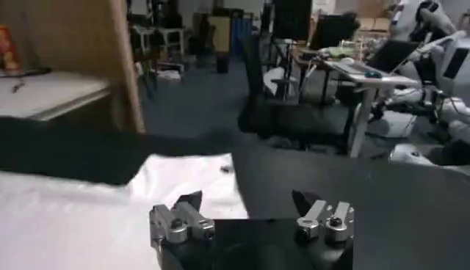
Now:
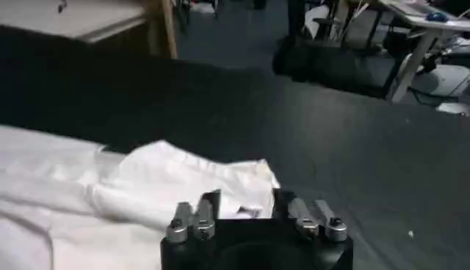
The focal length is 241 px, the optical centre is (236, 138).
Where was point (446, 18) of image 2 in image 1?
[381, 75]
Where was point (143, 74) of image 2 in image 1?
[99, 152]
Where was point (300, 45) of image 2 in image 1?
[262, 105]
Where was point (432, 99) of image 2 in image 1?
[387, 141]
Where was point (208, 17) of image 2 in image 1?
[174, 83]
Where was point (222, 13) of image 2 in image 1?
[187, 79]
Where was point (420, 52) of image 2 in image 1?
[367, 103]
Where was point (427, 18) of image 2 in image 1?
[366, 76]
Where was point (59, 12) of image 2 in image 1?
[14, 92]
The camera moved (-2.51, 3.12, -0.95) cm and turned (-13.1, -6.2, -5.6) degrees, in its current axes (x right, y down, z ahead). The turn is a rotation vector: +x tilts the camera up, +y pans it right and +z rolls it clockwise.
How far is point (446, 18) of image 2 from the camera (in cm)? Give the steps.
Same point in image 1: (381, 75)
Lens distortion: small
Corrected for the turn = (381, 75) rotated by (13.1, 6.2, 5.6) degrees = (444, 22)
Shift in y = 22 - 18 = 4 px, too small to triangulate
Depth by eye ≈ 117.2 cm
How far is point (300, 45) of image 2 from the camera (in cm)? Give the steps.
Same point in image 1: (262, 105)
Lens distortion: small
Corrected for the turn = (262, 105) rotated by (13.1, 6.2, 5.6) degrees = (297, 49)
Shift in y = 49 - 45 = 4 px, too small to triangulate
Depth by eye ≈ 144.6 cm
